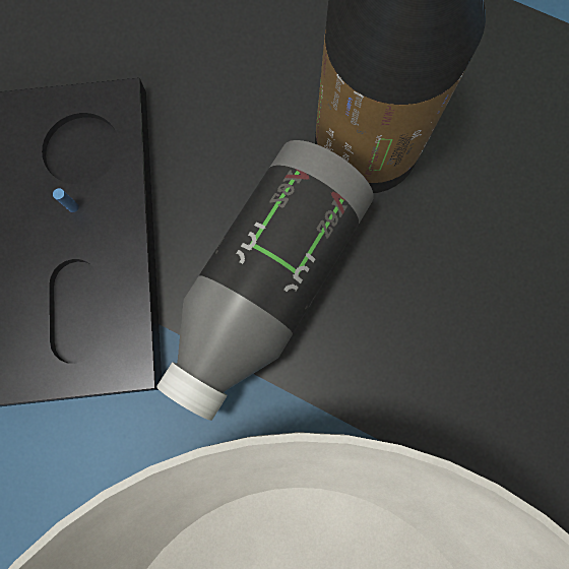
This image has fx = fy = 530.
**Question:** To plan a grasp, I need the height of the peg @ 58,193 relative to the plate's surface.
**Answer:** 2 cm.

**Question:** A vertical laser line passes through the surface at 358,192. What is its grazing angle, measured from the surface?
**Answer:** 41°.

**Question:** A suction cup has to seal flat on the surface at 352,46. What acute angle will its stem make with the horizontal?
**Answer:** 28°.

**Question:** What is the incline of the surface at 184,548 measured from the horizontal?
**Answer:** 0°.

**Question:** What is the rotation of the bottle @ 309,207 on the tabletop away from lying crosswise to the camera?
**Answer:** 59°.

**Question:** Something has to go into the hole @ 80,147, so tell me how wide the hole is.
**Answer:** 4 cm.

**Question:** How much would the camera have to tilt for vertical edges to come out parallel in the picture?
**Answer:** 78°.

